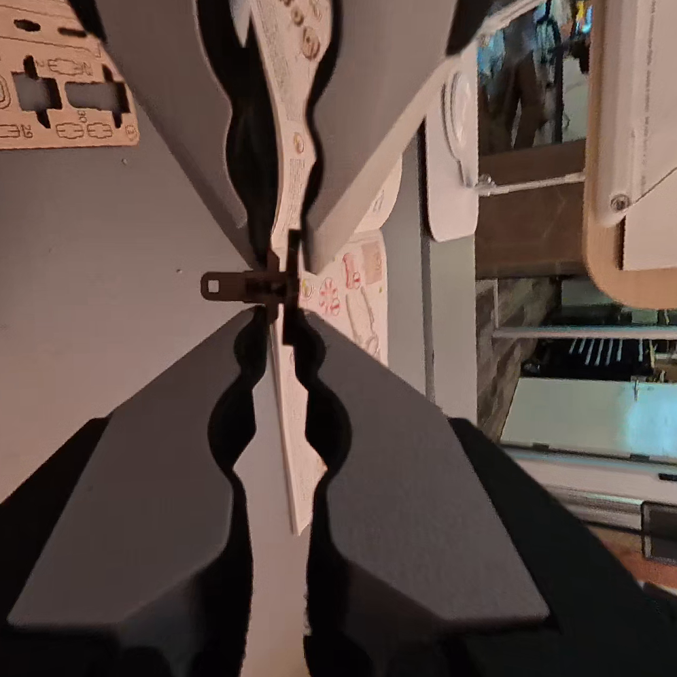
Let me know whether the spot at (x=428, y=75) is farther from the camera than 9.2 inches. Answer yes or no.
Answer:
No.
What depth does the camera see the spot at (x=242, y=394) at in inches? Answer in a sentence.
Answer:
The depth is 4.0 inches.
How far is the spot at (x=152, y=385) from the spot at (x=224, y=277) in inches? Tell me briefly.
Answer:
1.7 inches or so.
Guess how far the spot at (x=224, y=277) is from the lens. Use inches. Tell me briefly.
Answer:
5.4 inches.
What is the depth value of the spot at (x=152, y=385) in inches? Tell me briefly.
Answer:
Close to 4.0 inches.
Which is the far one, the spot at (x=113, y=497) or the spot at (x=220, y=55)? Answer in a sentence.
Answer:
My answer is the spot at (x=220, y=55).
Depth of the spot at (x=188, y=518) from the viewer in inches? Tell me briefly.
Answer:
Maybe 2.9 inches.
